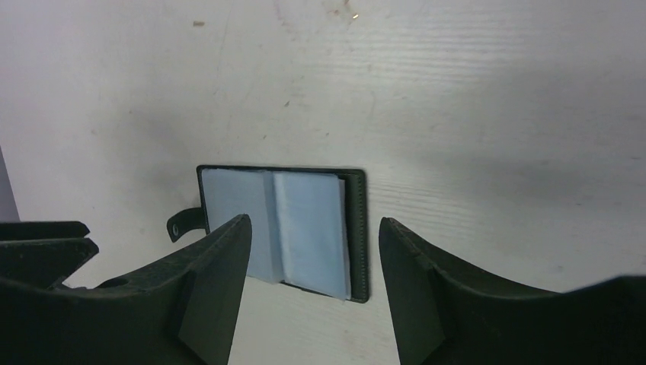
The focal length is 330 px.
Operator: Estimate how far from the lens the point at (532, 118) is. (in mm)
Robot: 179 millimetres
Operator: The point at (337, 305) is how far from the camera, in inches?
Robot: 10.7 inches
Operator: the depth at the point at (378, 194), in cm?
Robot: 23.0 centimetres
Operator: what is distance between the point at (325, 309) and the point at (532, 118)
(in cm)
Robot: 20.6 centimetres
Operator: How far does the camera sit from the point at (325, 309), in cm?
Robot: 27.7 centimetres
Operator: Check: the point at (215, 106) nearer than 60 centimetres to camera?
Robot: yes
